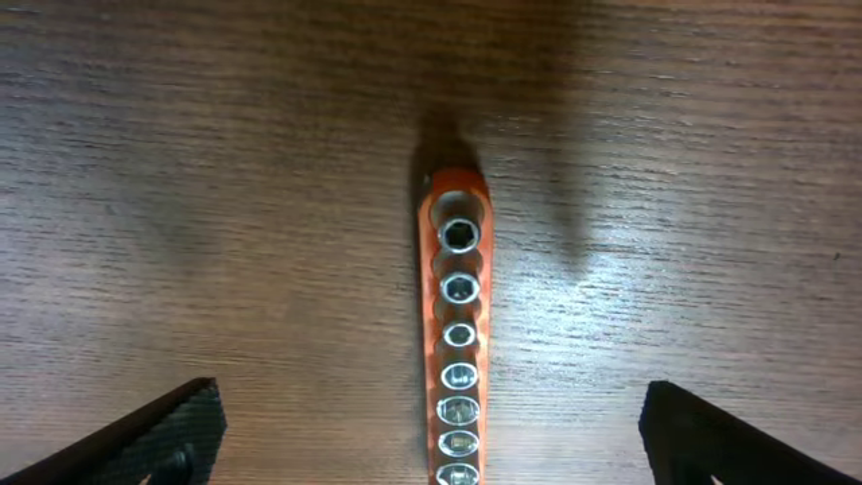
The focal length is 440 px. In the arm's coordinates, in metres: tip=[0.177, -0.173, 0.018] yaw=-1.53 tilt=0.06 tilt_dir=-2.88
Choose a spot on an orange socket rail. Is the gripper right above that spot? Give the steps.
Orange socket rail: pixel (458, 336)
Where the gripper would land: (425, 352)
Error right in the picture ≈ 0.008 m
Error up in the picture ≈ 0.008 m
Picture right, in the arm's axes = (cos(yaw), sin(yaw)) = (cos(-1.53), sin(-1.53)) = (0.041, -0.999)
Picture up, in the arm's axes = (-sin(yaw), cos(yaw)) = (0.999, 0.041)
Move = error right · picture right + error up · picture up = 0.008 · (0.041, -0.999) + 0.008 · (0.999, 0.041) = (0.008, -0.008) m
Goal = tip + move = (0.177, -0.173) + (0.008, -0.008) = (0.185, -0.181) m
Length of the move = √(0.008² + (-0.008)²) = 0.011 m
Lined up (within 0.02 m)? 0.011 < 0.02, so yes
